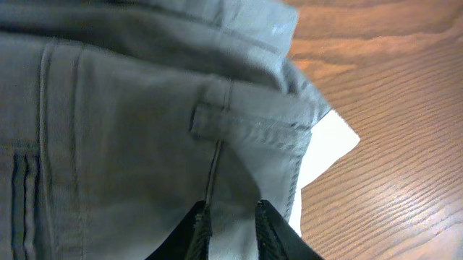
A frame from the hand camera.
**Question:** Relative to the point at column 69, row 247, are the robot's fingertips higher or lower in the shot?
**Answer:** higher

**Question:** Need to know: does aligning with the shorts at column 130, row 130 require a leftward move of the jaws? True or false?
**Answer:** true

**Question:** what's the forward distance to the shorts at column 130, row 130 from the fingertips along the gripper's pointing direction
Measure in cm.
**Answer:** 2.1 centimetres

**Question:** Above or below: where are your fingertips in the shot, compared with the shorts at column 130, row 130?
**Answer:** below

